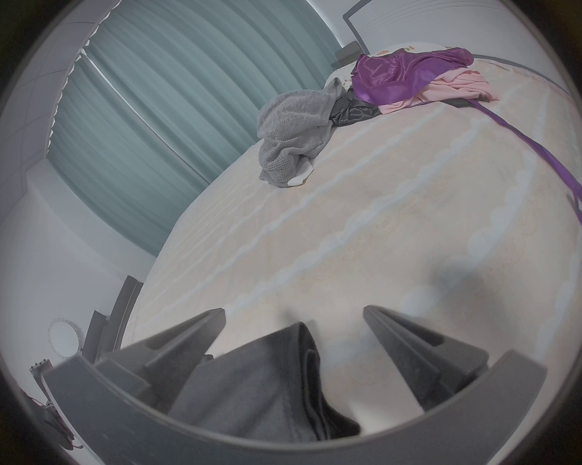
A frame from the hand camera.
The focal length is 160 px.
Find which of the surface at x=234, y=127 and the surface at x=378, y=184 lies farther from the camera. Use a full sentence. Comparing the surface at x=234, y=127 with the surface at x=378, y=184, the object at greater depth is the surface at x=234, y=127.
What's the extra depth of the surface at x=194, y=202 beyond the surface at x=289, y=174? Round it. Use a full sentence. The extra depth of the surface at x=194, y=202 over the surface at x=289, y=174 is 0.90 meters.
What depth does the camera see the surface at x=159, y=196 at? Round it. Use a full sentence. From where the picture was taken, the surface at x=159, y=196 is about 1.40 meters away.
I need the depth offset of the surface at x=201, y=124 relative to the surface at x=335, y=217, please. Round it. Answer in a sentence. The distance from the camera to the surface at x=201, y=124 minus the distance to the surface at x=335, y=217 comes out to 0.91 meters.
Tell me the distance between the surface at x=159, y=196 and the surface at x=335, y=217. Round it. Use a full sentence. Measured in 3D, the distance from the surface at x=159, y=196 to the surface at x=335, y=217 is 1.98 meters.
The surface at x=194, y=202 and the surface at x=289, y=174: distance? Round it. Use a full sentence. The straight-line distance between the surface at x=194, y=202 and the surface at x=289, y=174 is 1.20 meters.
